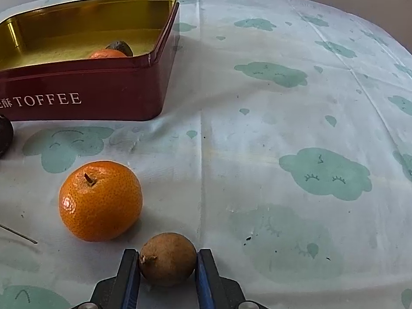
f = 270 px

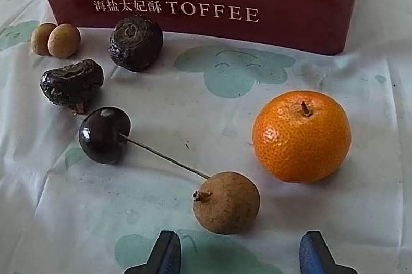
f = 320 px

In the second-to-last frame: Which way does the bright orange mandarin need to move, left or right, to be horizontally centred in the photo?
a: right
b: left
a
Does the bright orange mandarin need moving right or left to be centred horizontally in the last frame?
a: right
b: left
b
